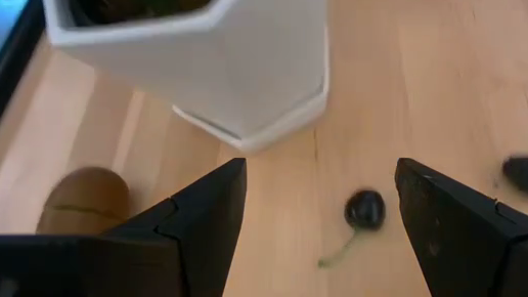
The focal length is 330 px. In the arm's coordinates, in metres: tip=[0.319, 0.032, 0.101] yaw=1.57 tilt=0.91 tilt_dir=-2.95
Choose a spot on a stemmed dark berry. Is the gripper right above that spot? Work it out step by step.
Stemmed dark berry: at (365, 209)
Where the gripper would land: (353, 238)
Gap right in the picture ≈ 0.010 m
Gap up in the picture ≈ 0.012 m
Picture right, in the arm's axes = (cos(yaw), sin(yaw)) = (cos(1.57), sin(1.57)) = (0.001, 1.000)
Picture up, in the arm's axes = (-sin(yaw), cos(yaw)) = (-1.000, 0.001)
Move = gap right * picture right + gap up * picture up = 0.010 * (0.001, 1.000) + 0.012 * (-1.000, 0.001) = (-0.012, 0.010) m
Goal = tip + move = (0.319, 0.032) + (-0.012, 0.010) = (0.307, 0.042) m
Length of the move = sqrt((-0.012)^2 + 0.010^2) = 0.016 m
Lined up (within 0.02 m)? 0.016 < 0.02, so yes
